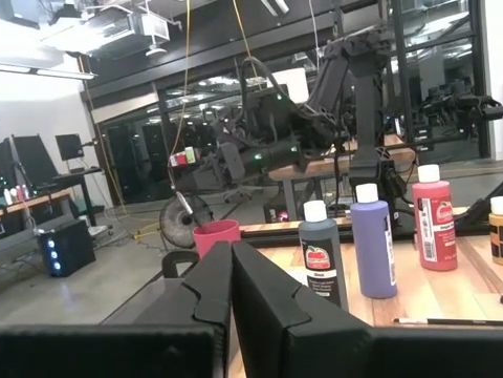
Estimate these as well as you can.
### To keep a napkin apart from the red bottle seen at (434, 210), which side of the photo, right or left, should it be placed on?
Left.

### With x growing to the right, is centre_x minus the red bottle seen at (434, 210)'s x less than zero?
Yes.

